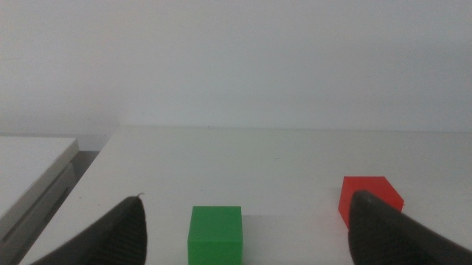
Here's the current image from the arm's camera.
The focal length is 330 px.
How far forward, along the gripper's axis, is the green cube @ (214,235) from the tips of the jaws (meters)? Answer in a sentence.
=> The remaining forward travel before the fingers are even with the green cube @ (214,235) is 0.150 metres.
How far forward, along the gripper's axis, is the red cube @ (363,184) from the tips of the jaws (meters)? Answer in a sentence.
=> The remaining forward travel before the fingers are even with the red cube @ (363,184) is 0.238 metres.
Which way is the red cube @ (363,184) from the gripper, left or right? Answer in a sentence.
=> The red cube @ (363,184) lies to the gripper's right.
Measure the sideways offset of the green cube @ (214,235) from the jaws. In meters, please. Answer in a sentence.
=> Relative to the jaws, the side-to-side position of the green cube @ (214,235) is 0.024 metres left.
